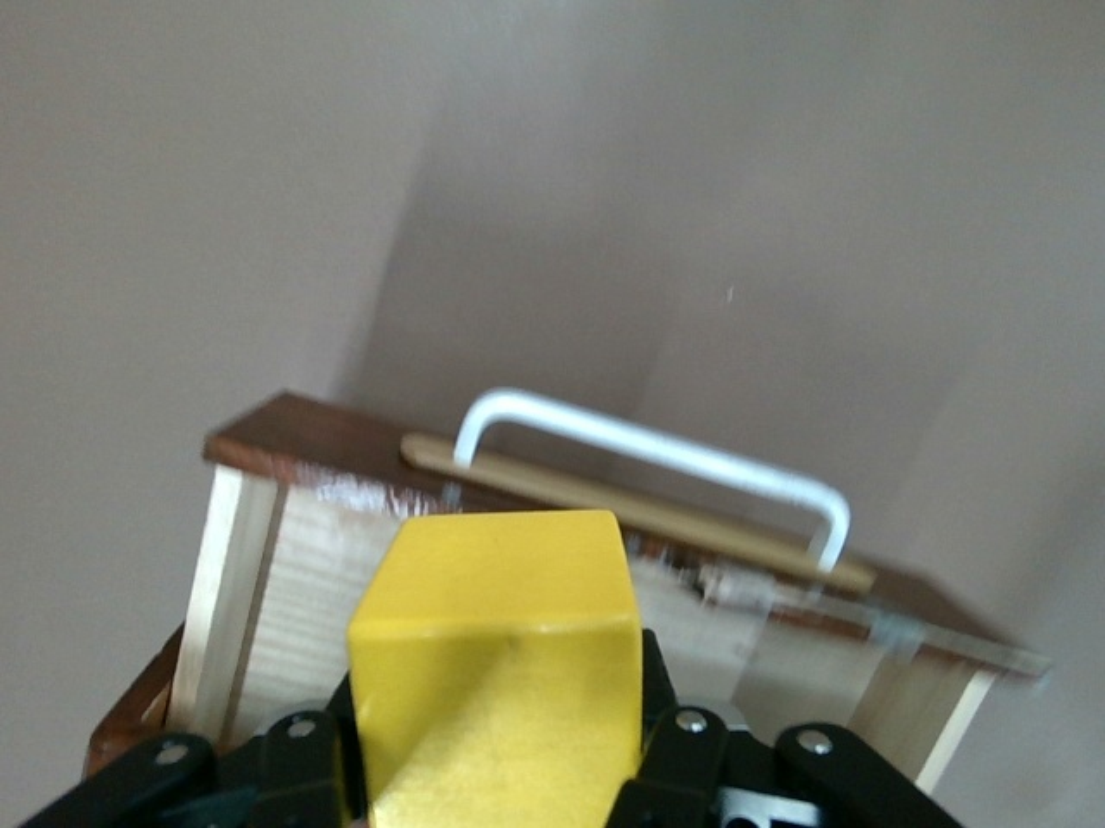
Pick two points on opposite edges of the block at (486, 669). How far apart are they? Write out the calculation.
Physical size ≈ 5.0 cm
Edges: (349, 669), (641, 669)
Apparent size = 641 - 349 = 292 px
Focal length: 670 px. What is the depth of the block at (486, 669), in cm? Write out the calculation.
Distance = focal length · physical size / apparent size = 670 · 5.0 / 292 = 11.5 cm
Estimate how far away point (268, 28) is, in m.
0.34
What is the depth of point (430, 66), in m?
0.35
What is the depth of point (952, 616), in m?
0.28
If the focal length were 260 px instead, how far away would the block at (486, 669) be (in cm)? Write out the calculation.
Distance = focal length · physical size / apparent size = 260 · 5.0 / 292 = 4.5 cm
